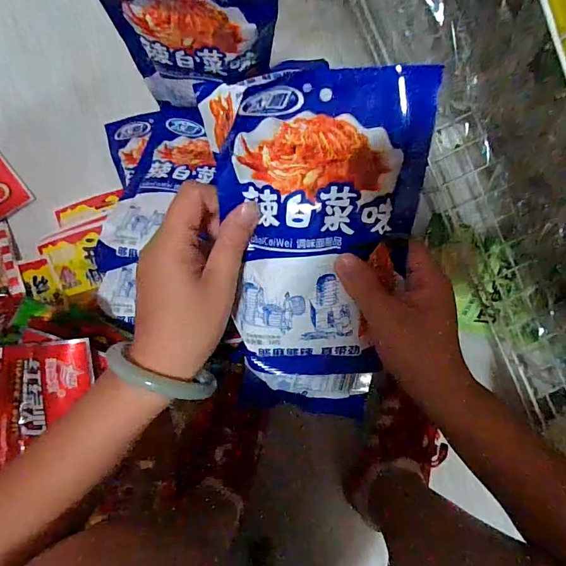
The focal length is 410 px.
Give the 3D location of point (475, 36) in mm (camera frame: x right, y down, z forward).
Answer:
(214, -273, 451)

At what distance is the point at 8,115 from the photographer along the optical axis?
1.633ft

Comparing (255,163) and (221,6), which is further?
(221,6)

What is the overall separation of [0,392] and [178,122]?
0.35 meters

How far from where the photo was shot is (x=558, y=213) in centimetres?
47.5

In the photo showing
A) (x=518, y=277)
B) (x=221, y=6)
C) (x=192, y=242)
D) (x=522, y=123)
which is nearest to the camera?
(x=192, y=242)

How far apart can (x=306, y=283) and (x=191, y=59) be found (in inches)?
9.79

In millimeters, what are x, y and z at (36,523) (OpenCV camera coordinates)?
(-145, 142, 240)

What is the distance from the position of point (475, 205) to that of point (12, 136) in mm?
590

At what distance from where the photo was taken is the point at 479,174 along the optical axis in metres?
0.52

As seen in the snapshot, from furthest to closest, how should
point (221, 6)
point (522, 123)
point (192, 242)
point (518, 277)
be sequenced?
point (518, 277) → point (522, 123) → point (221, 6) → point (192, 242)

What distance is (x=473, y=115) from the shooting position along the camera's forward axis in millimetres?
490

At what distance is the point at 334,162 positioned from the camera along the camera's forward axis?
26.2 centimetres

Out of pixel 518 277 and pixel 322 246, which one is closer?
pixel 322 246

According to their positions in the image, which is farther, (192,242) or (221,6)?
(221,6)

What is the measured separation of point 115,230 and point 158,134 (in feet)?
0.46

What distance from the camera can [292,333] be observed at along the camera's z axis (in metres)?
0.30

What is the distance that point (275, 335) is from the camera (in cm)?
29.6

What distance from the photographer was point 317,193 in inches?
10.26

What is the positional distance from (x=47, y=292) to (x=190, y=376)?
33.3 cm

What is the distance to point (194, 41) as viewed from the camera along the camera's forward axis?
1.160ft

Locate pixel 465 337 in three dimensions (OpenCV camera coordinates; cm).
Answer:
(25.1, 7.5, 55.8)

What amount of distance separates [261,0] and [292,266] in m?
0.21
